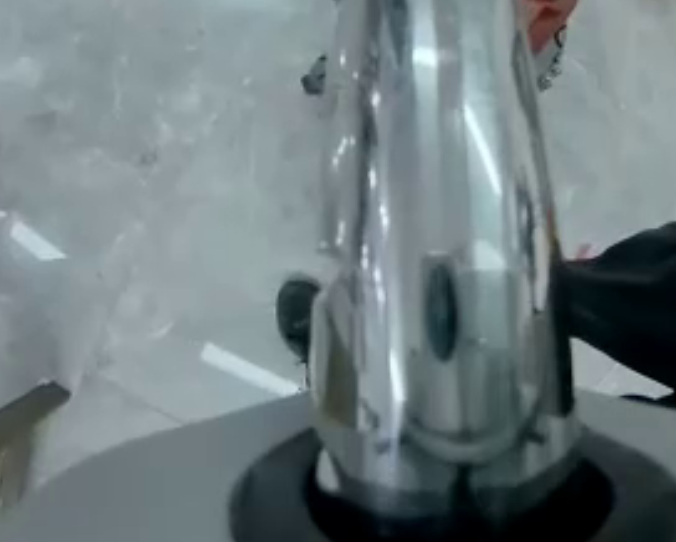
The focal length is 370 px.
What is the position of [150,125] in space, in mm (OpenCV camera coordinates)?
(-382, -268, 699)

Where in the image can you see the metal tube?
(431, 175)

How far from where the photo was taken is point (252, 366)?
0.76 meters

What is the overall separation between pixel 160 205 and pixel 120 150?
138 millimetres

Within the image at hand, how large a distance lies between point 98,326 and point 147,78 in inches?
19.45

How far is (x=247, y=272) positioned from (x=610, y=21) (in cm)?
120.7

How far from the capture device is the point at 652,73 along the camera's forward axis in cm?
78.0

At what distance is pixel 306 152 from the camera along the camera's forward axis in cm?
73.0

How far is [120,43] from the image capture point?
67.2cm

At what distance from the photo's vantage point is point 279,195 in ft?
2.41

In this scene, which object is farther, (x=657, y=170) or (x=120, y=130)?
(x=657, y=170)

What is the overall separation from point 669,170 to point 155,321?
1393 mm

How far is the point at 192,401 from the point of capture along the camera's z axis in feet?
2.49

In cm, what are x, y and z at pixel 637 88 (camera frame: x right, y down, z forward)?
(86.8, -51.5, 78.0)

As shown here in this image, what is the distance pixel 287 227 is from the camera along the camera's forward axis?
2.438 feet

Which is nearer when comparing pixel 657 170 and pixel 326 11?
pixel 326 11

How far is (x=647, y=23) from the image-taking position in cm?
76.1
